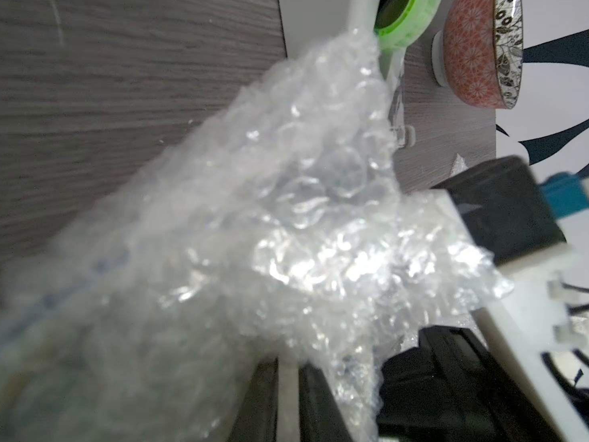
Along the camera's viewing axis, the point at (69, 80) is 7.6 centimeters out.
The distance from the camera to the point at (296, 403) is 7.5 centimeters.
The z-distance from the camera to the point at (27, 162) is 7.1 centimeters.
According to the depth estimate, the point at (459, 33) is 24.0 centimeters from the camera.
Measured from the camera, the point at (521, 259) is 8.1 centimeters away.
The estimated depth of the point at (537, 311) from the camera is 9.2 centimeters.
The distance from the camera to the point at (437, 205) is 8.3 centimeters.
